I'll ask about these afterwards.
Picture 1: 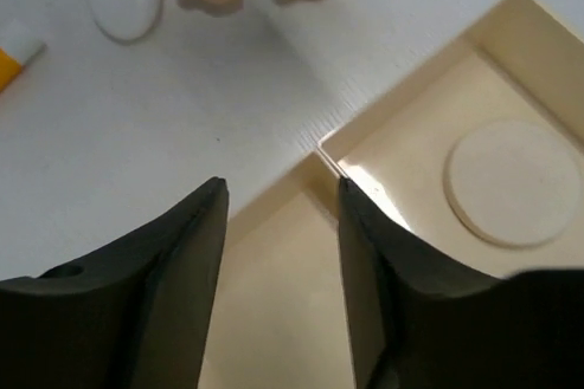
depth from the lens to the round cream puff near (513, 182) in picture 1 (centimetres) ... 31.0
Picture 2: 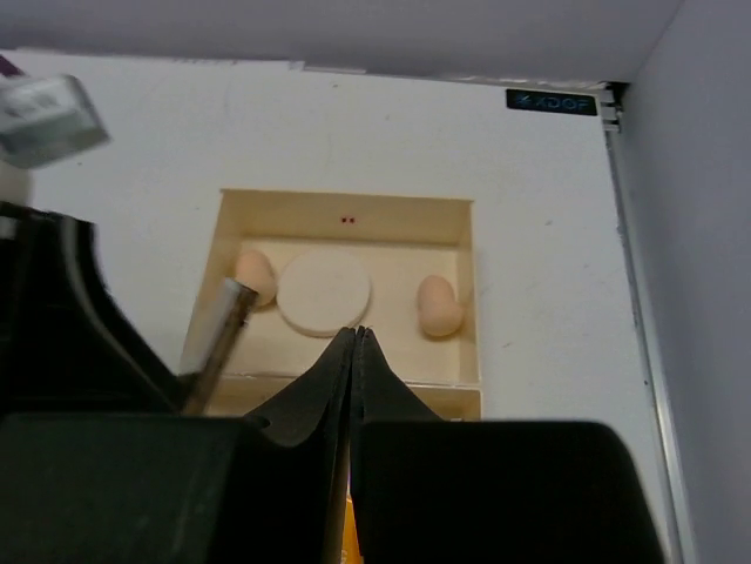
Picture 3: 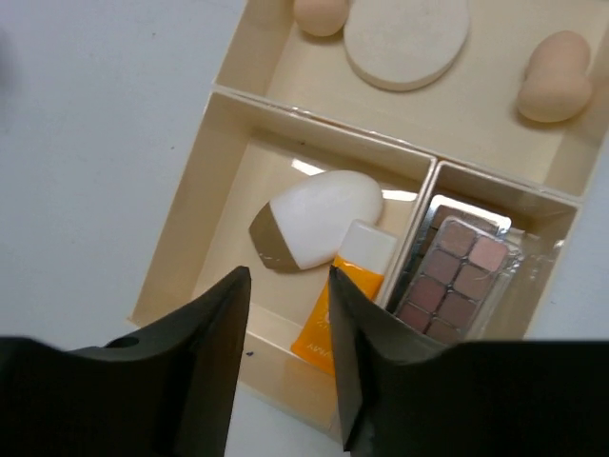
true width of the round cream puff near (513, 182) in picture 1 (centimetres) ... 8.9
